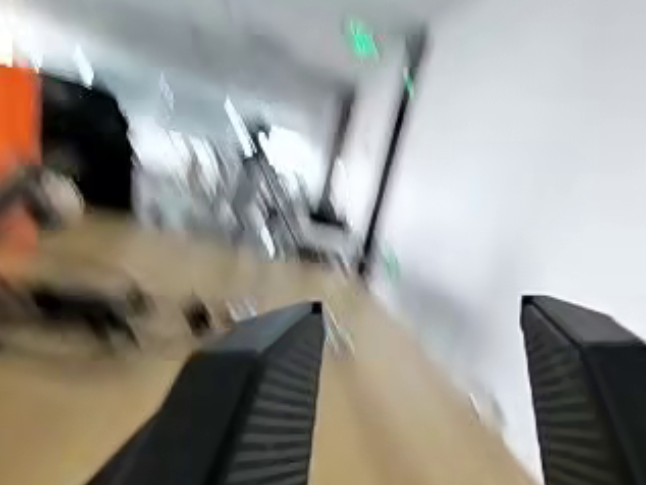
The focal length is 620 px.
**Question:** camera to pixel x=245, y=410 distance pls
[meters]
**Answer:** 0.071 meters

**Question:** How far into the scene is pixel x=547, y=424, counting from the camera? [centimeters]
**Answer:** 8.0 centimeters

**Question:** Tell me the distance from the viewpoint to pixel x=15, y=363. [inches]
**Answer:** 22.3 inches

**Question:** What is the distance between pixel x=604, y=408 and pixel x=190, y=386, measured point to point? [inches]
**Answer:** 1.8 inches

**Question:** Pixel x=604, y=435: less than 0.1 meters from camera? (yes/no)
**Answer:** yes

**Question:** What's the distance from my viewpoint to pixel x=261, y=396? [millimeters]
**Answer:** 74 millimeters

